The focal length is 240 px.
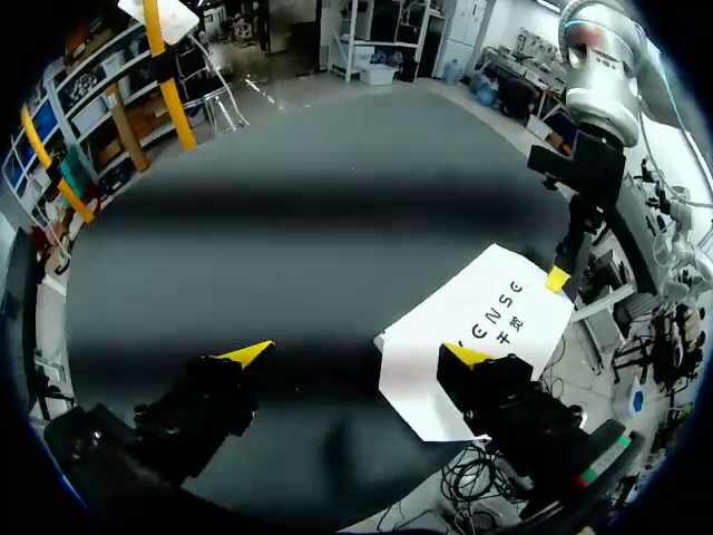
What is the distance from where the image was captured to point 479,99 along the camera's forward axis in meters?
2.590

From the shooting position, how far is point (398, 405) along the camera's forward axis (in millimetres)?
201

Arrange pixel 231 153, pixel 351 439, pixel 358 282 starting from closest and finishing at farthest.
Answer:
pixel 351 439 < pixel 358 282 < pixel 231 153

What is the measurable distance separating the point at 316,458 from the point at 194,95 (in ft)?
5.165

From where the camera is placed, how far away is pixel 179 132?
1.339ft

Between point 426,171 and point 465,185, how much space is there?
7.6 centimetres

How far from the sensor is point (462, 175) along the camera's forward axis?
1.281 feet

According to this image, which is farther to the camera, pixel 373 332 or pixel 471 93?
pixel 471 93

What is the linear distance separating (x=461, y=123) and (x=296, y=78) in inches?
116.23

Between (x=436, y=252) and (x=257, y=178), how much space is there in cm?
29.2

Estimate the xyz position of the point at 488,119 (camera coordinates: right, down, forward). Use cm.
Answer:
(169.7, -185.2, 231.6)

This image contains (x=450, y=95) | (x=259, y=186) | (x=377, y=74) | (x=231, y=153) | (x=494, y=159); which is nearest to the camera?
(x=259, y=186)

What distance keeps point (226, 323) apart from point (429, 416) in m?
0.238

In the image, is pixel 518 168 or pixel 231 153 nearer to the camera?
pixel 231 153

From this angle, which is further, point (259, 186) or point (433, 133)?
point (433, 133)

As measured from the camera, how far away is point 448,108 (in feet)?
1.822

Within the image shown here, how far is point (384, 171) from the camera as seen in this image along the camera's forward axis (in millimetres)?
367

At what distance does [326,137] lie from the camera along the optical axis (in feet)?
1.323

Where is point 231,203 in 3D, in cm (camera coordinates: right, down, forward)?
(-19.1, -8.7, 30.9)

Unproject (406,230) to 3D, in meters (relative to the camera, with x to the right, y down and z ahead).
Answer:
(0.065, -0.043, 0.313)

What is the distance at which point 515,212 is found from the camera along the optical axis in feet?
1.194

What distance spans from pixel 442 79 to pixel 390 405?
4.358 m

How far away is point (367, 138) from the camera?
411mm
